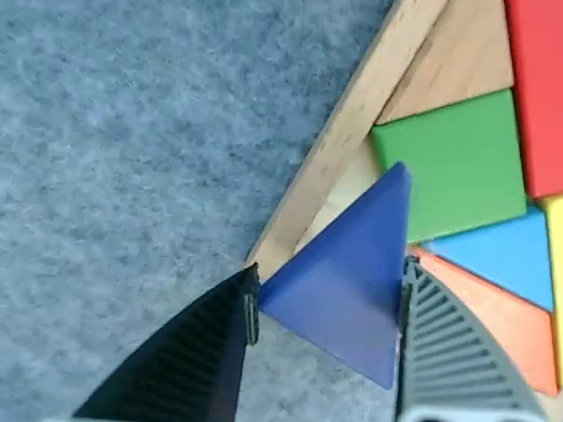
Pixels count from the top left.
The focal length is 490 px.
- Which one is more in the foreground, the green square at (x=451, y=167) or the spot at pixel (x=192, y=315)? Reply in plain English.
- For the green square at (x=451, y=167) versus the spot at pixel (x=192, y=315), closer to the camera is the spot at pixel (x=192, y=315).
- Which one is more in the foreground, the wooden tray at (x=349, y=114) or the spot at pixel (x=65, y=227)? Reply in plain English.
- For the wooden tray at (x=349, y=114) versus the spot at pixel (x=65, y=227), closer to the camera is the wooden tray at (x=349, y=114).
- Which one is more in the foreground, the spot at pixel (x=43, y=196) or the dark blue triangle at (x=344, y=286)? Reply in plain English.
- For the spot at pixel (x=43, y=196) versus the dark blue triangle at (x=344, y=286), closer to the camera is the dark blue triangle at (x=344, y=286).
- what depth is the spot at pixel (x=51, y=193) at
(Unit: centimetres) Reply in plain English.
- In this image, the depth of the spot at pixel (x=51, y=193) is roughly 14.3 centimetres.
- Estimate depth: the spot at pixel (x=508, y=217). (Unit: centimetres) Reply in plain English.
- The spot at pixel (x=508, y=217) is at a depth of 13.0 centimetres.
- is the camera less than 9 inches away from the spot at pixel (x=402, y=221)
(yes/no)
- yes
